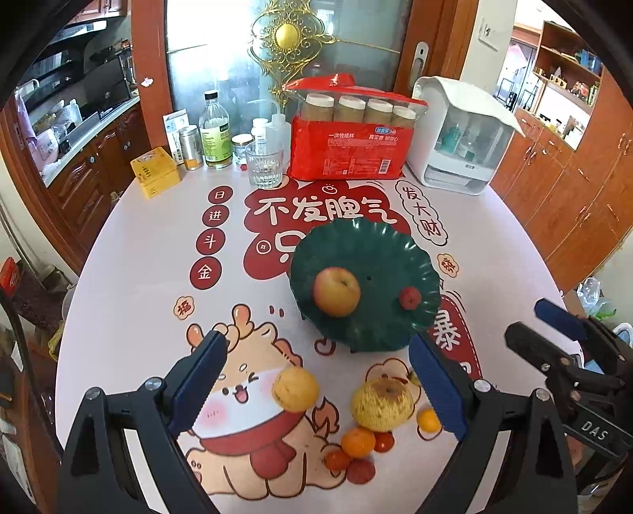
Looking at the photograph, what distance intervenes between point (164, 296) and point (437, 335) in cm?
42.9

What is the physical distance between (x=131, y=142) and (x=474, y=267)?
82.69 inches

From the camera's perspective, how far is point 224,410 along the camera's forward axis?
9.77 inches

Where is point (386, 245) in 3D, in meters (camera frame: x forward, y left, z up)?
(0.408, -0.123, 0.039)

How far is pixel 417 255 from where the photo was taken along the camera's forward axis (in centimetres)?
39.4

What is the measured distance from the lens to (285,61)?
1.415 ft

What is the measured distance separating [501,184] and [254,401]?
240.9 cm

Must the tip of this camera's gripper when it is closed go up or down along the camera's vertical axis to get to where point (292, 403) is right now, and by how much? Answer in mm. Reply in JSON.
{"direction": "down", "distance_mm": 108}

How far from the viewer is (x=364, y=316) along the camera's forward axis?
33.7 cm

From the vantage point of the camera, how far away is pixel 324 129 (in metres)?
0.416

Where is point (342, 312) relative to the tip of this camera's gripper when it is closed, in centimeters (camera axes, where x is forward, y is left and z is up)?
(17.6, -3.6, -2.2)

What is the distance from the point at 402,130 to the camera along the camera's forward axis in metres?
0.446

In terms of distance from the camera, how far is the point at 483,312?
0.363 metres

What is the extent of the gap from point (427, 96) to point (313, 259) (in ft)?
1.601

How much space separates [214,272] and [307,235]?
160mm

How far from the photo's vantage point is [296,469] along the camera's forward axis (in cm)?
21.4

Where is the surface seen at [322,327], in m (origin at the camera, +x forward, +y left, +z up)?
(0.304, -0.009, -0.076)

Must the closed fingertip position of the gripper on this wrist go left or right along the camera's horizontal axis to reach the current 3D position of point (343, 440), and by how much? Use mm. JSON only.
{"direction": "right", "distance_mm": 32}

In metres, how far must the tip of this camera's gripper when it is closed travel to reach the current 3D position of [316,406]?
0.191

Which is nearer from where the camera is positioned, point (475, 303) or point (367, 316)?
point (367, 316)

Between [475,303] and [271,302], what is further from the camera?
[475,303]

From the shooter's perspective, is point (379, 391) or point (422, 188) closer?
point (379, 391)

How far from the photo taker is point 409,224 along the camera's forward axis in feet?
1.551

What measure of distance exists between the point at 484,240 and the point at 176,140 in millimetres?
812

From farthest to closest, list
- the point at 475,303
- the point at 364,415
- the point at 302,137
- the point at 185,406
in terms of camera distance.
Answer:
the point at 302,137 > the point at 475,303 > the point at 364,415 > the point at 185,406

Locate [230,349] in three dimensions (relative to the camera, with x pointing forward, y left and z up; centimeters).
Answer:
(29.7, 11.3, -10.8)

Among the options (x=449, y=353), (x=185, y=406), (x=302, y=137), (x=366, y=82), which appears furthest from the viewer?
(x=366, y=82)
